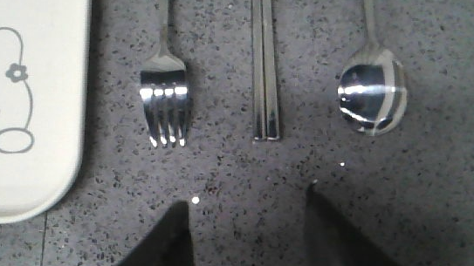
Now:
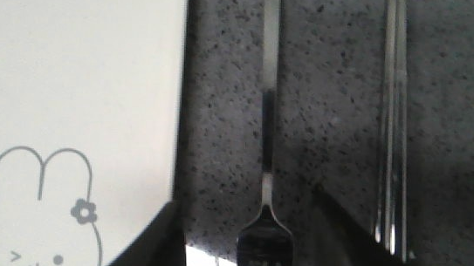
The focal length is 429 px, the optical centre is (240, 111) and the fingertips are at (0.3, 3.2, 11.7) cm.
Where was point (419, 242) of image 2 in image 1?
[288, 71]
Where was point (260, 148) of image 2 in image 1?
[161, 16]
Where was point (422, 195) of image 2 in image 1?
[287, 38]
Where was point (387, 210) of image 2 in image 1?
[260, 47]
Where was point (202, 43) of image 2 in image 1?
out of view
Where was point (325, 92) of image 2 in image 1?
out of view
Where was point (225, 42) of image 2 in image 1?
out of view
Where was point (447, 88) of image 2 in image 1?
out of view
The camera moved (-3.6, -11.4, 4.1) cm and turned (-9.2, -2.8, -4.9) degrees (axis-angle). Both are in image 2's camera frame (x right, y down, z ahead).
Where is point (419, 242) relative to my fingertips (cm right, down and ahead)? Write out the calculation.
Match in image 1: (288, 71)
Lens distortion: small
Without the rotation = (288, 71) rotated by (9.2, 2.8, 4.9) degrees = (317, 5)
Parallax in y = 5 − 242 = -237 px
Pixels from centre = 5 − 111 = -106 px
Depth = (focal length × move down − pixels from centre × move ahead) ÷ parallax = (429 × (-11.4) − (-106) × 4.1) ÷ (-237) = (-4890.6 − (-434.6)) ÷ (-237) = -4456 ÷ (-237) = 18.8 cm
Right of the camera = (x − centre x) × depth ÷ focal length = (419 − 240) × 18.8 ÷ 429 = 7.8 cm
Down from the camera = (y − centre y) × depth ÷ focal length = (242 − 111) × 18.8 ÷ 429 = 5.7 cm
Offset = (right, down, depth) − fingertips = (7.8, 5.7, 18.8) − (0.3, 3.2, 11.7) = (7.5, 2.5, 7.1) cm
Is that point where the fingertips would close? no
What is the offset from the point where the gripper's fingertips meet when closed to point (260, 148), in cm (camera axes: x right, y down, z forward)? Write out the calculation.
Match in image 1: (161, 16)
Lens distortion: small
Without the rotation = (161, 16) rotated by (9.2, 2.8, 4.9) degrees = (191, -64)
Parallax in y = -64 − 148 = -212 px
Pixels from centre = -64 − 111 = -175 px
Depth = (focal length × move down − pixels from centre × move ahead) ÷ parallax = (429 × (-11.4) − (-175) × 4.1) ÷ (-212) = (-4890.6 − (-717.5)) ÷ (-212) = -4173.1 ÷ (-212) = 19.7 cm
Right of the camera = (x − centre x) × depth ÷ focal length = (260 − 240) × 19.7 ÷ 429 = 0.9 cm
Down from the camera = (y − centre y) × depth ÷ focal length = (148 − 111) × 19.7 ÷ 429 = 1.7 cm
Offset = (right, down, depth) − fingertips = (0.9, 1.7, 19.7) − (0.3, 3.2, 11.7) = (0.6, -1.5, 8.0) cm
Is that point where the fingertips would close? no
